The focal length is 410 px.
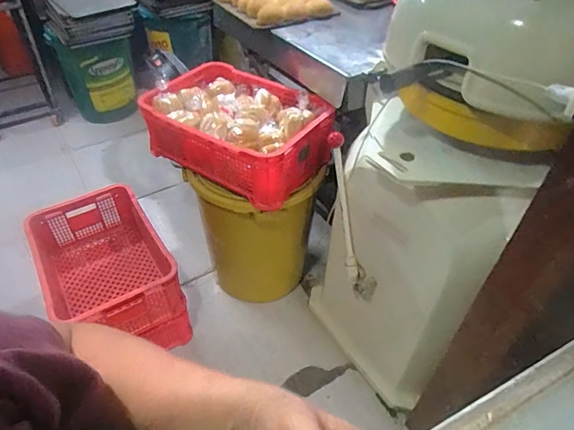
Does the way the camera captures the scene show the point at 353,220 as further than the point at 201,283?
No

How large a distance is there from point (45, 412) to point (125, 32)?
2049mm

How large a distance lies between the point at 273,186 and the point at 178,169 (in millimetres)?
990

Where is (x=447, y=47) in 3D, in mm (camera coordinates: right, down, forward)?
(274, -290, 732)

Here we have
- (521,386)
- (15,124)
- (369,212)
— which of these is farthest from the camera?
(15,124)

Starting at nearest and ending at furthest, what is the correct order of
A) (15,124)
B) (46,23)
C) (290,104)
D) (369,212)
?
(369,212)
(290,104)
(46,23)
(15,124)

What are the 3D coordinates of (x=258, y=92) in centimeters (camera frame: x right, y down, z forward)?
(-8.7, -36.2, 120.5)

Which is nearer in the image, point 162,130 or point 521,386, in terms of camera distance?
point 521,386

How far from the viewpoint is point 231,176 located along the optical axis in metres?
1.09

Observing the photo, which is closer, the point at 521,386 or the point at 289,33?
the point at 521,386

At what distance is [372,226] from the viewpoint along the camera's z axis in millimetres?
1074

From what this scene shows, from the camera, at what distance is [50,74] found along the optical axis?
2019mm

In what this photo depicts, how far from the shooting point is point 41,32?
6.094 ft

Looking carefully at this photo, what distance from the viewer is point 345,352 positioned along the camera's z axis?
4.609 feet

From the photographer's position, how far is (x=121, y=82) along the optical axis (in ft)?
6.88

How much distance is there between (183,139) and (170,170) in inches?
34.51

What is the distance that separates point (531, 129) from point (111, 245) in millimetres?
1254

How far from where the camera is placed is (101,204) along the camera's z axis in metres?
1.36

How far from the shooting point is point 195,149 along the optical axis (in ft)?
3.59

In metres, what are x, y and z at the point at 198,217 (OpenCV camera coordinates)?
(-0.360, 0.011, 1.619)

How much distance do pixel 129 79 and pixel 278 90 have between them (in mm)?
1228

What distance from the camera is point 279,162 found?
100.7 cm

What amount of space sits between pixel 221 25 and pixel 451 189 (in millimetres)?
1070
